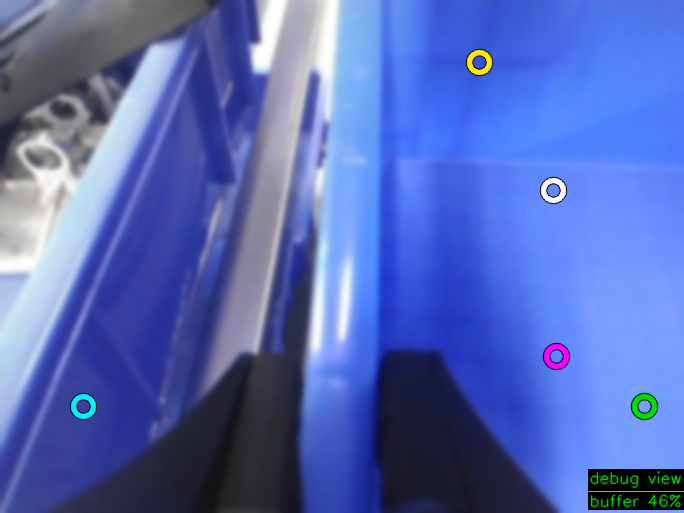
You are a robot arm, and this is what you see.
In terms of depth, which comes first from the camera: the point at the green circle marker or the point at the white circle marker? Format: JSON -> {"result": "point at the green circle marker"}
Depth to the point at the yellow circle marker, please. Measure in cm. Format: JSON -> {"result_cm": 27}
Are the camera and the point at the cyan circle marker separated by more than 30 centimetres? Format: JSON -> {"result": false}
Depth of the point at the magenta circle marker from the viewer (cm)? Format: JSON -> {"result_cm": 28}
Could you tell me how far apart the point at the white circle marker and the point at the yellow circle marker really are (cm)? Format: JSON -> {"result_cm": 10}
